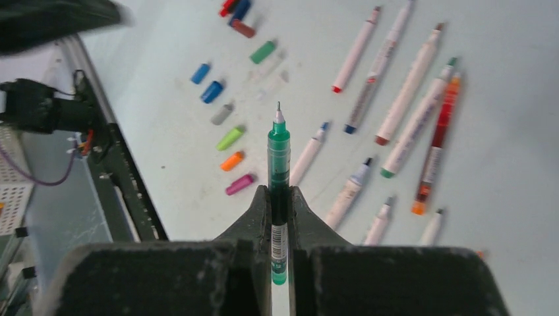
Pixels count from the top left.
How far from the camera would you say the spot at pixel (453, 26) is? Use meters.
about 0.234 meters
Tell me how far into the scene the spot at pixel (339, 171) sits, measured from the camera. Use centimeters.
about 28.4 centimeters
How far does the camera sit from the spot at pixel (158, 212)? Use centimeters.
about 45.0 centimeters
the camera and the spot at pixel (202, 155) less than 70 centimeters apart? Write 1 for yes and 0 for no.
1
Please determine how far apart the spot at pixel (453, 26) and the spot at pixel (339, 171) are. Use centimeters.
about 15.8 centimeters
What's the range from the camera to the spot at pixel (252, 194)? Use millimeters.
about 345 millimeters
